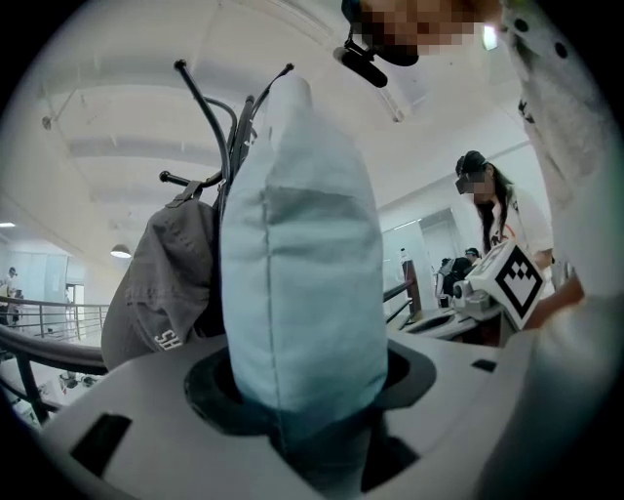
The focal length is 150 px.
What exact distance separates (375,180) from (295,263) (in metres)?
2.63

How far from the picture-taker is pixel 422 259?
10.628ft

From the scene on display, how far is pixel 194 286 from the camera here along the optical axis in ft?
0.46

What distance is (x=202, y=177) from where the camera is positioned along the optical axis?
2.65 metres

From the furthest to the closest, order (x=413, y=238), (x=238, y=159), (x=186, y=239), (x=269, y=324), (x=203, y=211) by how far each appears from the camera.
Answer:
(x=413, y=238), (x=238, y=159), (x=203, y=211), (x=186, y=239), (x=269, y=324)

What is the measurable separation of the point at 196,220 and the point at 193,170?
3694 mm

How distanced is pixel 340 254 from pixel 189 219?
0.622 feet

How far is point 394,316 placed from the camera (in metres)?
1.12

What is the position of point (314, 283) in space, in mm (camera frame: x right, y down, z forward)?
(1, 14, 62)

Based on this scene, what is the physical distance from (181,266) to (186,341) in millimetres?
78

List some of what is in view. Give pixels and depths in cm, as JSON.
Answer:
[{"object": "pale blue umbrella", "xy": [296, 274], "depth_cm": 6.1}]

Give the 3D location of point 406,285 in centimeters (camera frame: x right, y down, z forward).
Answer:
(108.2, 39.2, 150.5)

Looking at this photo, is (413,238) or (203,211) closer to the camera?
(203,211)

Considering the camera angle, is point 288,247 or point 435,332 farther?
point 435,332

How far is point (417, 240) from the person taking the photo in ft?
10.96

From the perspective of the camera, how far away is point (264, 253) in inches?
2.34

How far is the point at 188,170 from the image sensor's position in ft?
7.72

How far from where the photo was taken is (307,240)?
6.4 centimetres
